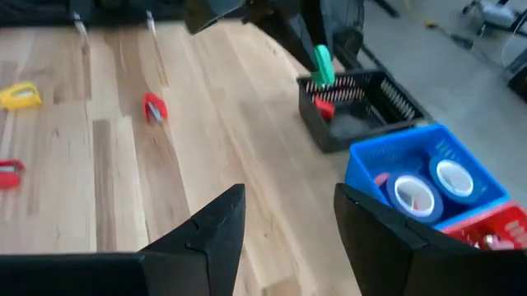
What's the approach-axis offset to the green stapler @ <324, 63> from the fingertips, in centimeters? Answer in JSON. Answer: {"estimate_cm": 16.1}
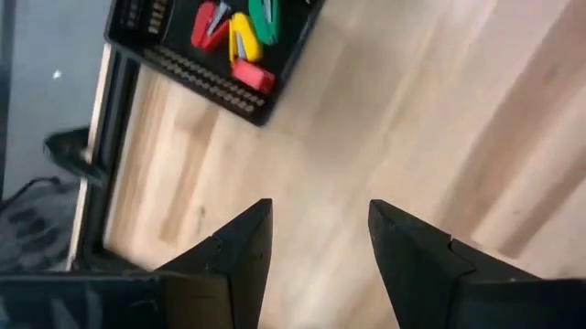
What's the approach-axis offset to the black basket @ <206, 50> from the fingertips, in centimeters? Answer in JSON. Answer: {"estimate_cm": 18.5}
